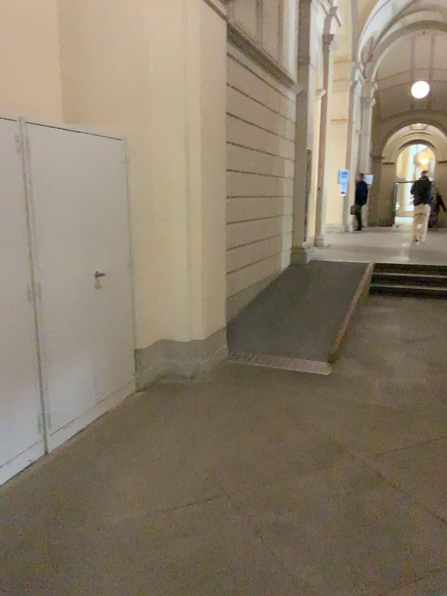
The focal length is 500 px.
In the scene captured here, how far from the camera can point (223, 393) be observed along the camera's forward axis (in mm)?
3814

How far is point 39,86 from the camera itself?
11.1 ft

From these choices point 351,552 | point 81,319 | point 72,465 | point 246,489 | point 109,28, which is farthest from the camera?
point 109,28

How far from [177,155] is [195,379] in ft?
5.80

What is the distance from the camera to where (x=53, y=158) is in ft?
9.16

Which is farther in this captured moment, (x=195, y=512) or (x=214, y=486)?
(x=214, y=486)

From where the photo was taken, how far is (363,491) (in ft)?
8.37

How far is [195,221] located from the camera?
384 centimetres

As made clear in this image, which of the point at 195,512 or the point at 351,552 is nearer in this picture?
the point at 351,552

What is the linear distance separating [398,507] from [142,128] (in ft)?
9.60

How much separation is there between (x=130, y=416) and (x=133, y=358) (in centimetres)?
55

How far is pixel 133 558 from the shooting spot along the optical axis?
2.08 meters

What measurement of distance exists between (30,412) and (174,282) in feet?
5.17

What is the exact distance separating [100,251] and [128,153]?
78 cm

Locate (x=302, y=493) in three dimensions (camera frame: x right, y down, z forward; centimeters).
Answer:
(40, 101, 253)

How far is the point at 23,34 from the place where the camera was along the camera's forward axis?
3.19 metres

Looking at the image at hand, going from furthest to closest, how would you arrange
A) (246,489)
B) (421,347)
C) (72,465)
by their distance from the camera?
(421,347)
(72,465)
(246,489)

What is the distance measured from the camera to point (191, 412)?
11.4 ft

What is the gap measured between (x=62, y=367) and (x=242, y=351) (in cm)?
203

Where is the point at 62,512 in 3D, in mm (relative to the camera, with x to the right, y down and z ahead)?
(-775, 1036, 2379)

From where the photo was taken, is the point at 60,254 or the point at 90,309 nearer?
the point at 60,254

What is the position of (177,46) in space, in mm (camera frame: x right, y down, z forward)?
(-348, -1829, 3633)

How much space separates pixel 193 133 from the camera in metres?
3.71
